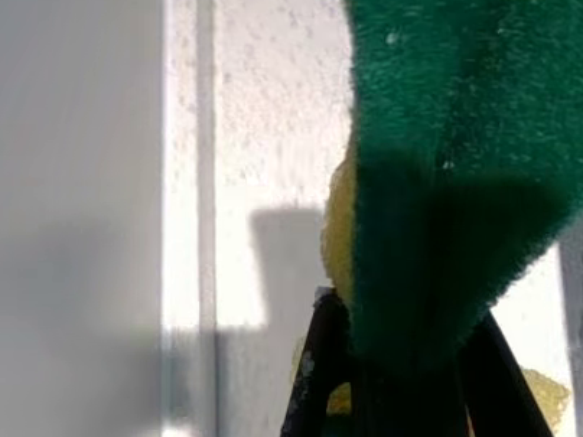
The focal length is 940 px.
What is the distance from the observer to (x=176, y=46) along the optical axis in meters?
0.426

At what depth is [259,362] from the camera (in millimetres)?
427

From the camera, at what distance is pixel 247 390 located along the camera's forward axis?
0.423 meters

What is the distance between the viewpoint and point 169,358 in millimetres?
382
